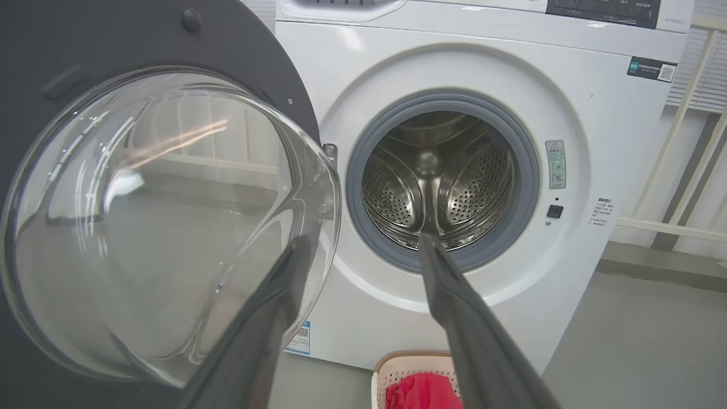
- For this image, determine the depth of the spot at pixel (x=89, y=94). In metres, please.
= 0.165
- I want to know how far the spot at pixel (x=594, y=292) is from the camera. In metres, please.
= 1.054
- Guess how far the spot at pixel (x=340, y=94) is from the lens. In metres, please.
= 0.447
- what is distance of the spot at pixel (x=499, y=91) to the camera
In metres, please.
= 0.424
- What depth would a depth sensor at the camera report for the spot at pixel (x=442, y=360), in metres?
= 0.553
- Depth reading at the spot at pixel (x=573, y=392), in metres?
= 0.646
